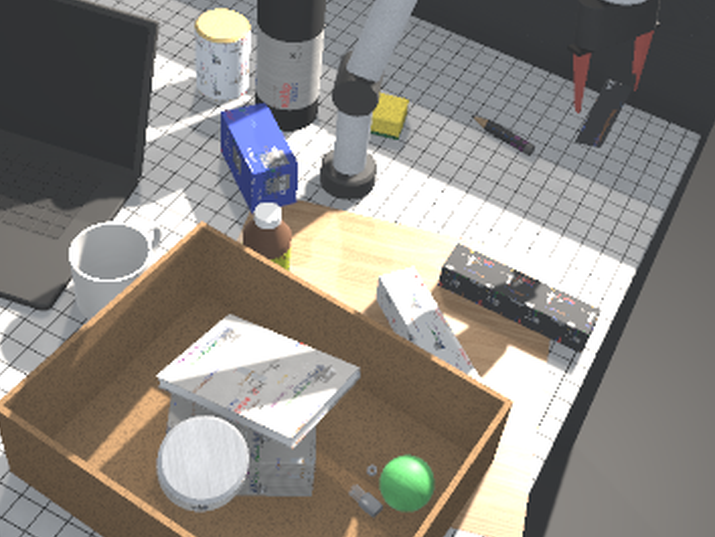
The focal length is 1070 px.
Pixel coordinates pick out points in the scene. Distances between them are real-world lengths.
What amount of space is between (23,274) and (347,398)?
1.329 ft

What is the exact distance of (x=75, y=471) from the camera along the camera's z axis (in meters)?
1.017

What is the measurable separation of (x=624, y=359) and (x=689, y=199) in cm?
59.5

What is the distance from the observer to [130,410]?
118.1 centimetres

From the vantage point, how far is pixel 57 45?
4.388ft

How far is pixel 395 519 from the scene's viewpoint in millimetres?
1121

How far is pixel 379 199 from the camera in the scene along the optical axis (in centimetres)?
142.1

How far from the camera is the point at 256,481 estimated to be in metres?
1.104

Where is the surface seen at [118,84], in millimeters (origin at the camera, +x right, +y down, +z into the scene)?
(-295, -229, 1339)

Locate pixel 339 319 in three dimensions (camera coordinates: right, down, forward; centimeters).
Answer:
(-1.9, 5.4, 116.2)

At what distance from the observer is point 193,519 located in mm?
1105

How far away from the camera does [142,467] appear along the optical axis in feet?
3.736
